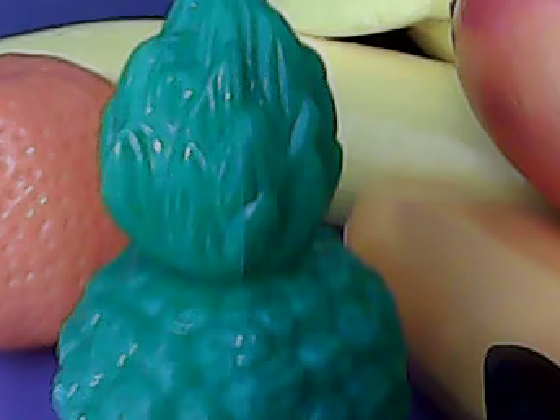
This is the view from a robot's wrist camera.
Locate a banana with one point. column 388, row 106
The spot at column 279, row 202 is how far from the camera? 0.105m
